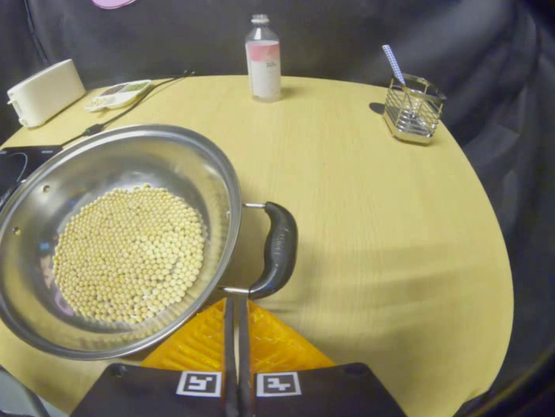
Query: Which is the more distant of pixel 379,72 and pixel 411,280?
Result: Pixel 379,72.
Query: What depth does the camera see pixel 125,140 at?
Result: Approx. 9.6 inches.
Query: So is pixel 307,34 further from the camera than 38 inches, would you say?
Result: No.
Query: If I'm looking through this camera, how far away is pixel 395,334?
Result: Approx. 7.1 inches.
